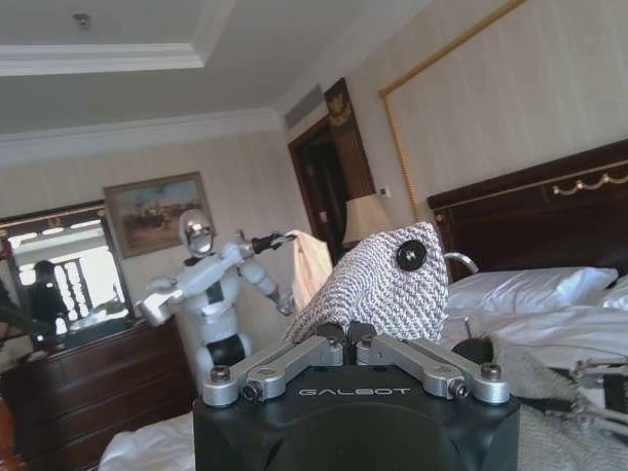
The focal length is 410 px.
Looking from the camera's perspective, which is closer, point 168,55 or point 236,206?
point 168,55

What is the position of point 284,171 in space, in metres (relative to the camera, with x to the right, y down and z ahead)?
(-0.301, -0.657, 4.161)

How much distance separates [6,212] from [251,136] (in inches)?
83.12

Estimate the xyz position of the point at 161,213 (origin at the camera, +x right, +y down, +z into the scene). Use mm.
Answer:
(-1320, -192, 3541)

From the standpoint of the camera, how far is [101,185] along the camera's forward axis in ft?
11.025

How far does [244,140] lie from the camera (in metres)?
3.998

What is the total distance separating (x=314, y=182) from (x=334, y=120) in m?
0.914

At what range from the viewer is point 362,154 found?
3.173m

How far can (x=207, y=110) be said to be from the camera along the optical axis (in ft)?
12.221

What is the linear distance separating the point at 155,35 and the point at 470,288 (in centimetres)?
241.8

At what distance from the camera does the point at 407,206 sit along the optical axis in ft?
9.520

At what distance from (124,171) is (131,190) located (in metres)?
0.177

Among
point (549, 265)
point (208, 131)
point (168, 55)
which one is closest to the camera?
point (549, 265)

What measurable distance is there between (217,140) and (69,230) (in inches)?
58.66

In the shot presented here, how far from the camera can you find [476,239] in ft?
7.836

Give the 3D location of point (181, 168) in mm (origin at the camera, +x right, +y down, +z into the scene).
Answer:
(-1196, -609, 3682)

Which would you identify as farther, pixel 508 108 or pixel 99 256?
pixel 99 256

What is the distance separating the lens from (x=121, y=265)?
333.2 cm

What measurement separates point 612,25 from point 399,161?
1.420m

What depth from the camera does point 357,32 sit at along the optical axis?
2.869 meters

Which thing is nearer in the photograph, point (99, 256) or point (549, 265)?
point (549, 265)

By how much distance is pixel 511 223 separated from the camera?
7.103 ft

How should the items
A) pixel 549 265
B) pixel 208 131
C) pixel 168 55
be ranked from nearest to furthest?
pixel 549 265 → pixel 168 55 → pixel 208 131
